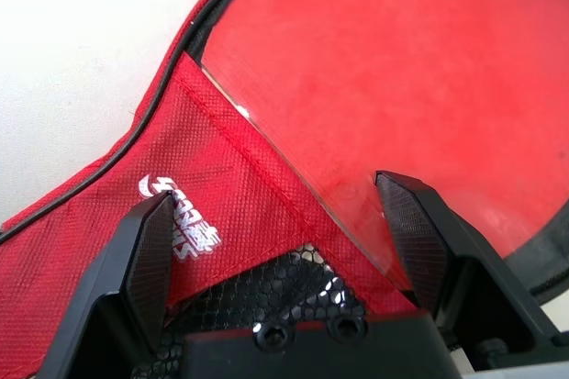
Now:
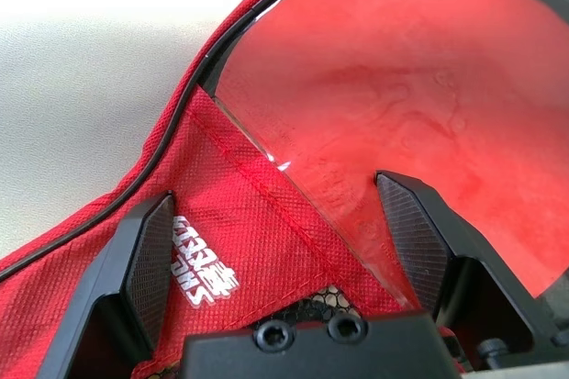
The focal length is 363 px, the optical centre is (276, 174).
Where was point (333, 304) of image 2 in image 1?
[309, 260]
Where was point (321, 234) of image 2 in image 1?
[300, 196]
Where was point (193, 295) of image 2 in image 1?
[179, 250]
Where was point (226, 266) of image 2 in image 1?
[209, 225]
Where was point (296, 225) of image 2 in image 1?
[276, 186]
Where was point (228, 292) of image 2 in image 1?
[210, 248]
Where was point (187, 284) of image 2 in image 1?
[174, 241]
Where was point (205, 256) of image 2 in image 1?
[191, 216]
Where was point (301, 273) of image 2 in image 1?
[279, 231]
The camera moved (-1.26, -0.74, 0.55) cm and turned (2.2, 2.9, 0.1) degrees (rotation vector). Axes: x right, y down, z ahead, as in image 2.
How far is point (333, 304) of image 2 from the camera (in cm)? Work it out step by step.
Same point in image 1: (309, 260)
Lens distortion: small
With the camera's turn undone = (309, 260) rotated by (-2.2, -2.9, -0.1) degrees = (291, 275)
Parallax in x = 291 - 333 = -42 px
Pixels from centre = 291 - 276 = 15 px
Depth = (focal length * move right - pixels from centre * move ahead) / parallax = (363 * (-1.26) - 15 * 0.55) / (-42) = (-457.38 - 8.25) / (-42) = -465.63 / (-42) = 11.1 cm
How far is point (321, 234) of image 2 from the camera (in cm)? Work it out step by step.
Same point in image 1: (300, 196)
Lens distortion: small
With the camera's turn undone = (300, 196) rotated by (-2.2, -2.9, -0.1) degrees = (282, 210)
Parallax in x = 282 - 321 = -39 px
Pixels from centre = 282 - 276 = 6 px
Depth = (focal length * move right - pixels from centre * move ahead) / parallax = (363 * (-1.26) - 6 * 0.55) / (-39) = (-457.38 - 3.3) / (-39) = -460.68 / (-39) = 11.8 cm
